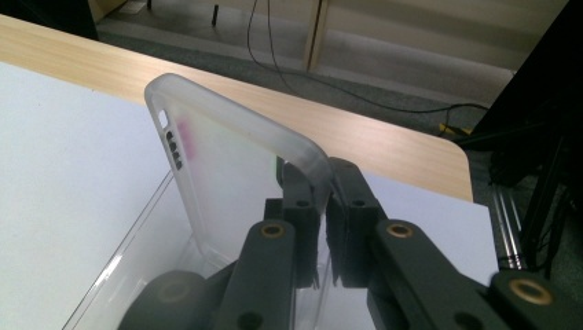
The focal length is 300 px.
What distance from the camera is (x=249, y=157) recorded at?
0.315ft

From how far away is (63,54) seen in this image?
371 millimetres

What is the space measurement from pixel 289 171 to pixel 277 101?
283mm

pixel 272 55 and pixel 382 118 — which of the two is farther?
pixel 272 55

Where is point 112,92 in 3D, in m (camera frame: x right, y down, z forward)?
(-0.204, -0.082, 0.339)

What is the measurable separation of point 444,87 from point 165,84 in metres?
1.803

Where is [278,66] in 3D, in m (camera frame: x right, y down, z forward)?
(-0.066, -0.512, 1.562)

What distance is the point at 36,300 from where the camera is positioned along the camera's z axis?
185 millimetres

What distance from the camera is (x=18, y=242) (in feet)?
0.672

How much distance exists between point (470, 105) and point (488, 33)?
17.36 inches

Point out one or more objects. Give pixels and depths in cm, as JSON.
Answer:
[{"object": "tray", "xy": [124, 274], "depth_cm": 20.0}, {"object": "case", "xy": [234, 158], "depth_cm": 10.1}]

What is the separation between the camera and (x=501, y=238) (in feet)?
3.574

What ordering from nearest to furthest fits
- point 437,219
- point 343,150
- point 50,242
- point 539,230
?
point 50,242 → point 437,219 → point 343,150 → point 539,230

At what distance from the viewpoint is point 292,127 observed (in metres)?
0.331

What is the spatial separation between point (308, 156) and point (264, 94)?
12.02 inches

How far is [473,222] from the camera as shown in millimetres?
259

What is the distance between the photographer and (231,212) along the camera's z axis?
156mm
